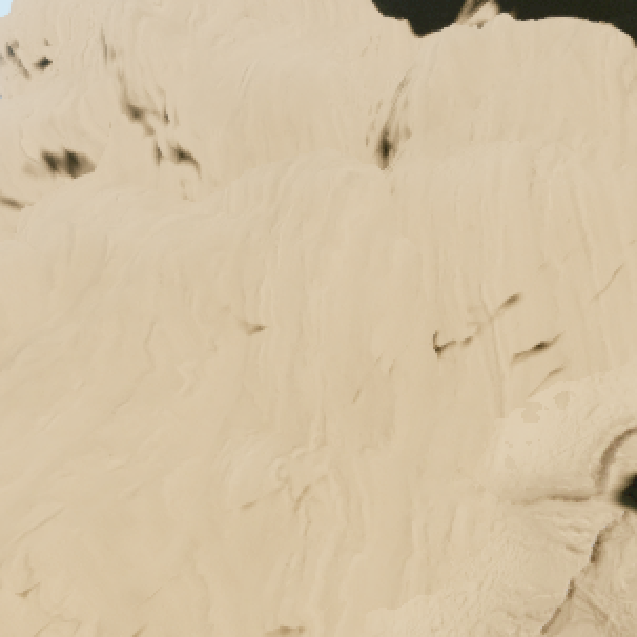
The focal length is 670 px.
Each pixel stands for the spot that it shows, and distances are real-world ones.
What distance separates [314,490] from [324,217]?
12031 mm

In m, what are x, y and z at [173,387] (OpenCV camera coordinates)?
(-6.03, 2.84, 27.57)

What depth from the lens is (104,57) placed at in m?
43.3

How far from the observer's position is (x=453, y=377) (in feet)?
103

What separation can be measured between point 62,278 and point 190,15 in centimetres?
2360

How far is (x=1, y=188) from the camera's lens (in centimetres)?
4260

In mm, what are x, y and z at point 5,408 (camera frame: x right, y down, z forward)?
(-11910, 3403, 25105)

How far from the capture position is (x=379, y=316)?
2843 centimetres

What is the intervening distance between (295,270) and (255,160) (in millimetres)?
11490

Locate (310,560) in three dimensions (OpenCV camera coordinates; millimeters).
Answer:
(-365, 8971, 25173)

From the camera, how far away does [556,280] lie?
102 ft

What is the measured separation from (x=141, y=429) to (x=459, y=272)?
15424 millimetres

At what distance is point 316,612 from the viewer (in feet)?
80.4

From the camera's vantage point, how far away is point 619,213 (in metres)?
32.1

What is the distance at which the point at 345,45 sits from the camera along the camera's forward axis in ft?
149

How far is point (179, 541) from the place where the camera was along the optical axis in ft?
77.3

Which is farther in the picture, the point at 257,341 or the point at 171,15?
the point at 171,15

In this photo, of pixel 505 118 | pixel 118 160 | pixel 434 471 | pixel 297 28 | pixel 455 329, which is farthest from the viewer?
pixel 297 28

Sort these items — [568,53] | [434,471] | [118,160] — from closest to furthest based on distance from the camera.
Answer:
[434,471]
[568,53]
[118,160]

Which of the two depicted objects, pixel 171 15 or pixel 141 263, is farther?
pixel 171 15

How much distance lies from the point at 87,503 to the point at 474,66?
3137cm

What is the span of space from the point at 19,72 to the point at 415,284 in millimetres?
40284
